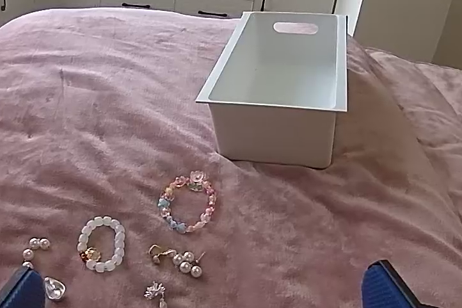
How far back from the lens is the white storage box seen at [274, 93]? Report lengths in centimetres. 65.0
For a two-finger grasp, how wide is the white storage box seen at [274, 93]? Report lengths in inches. 7.1
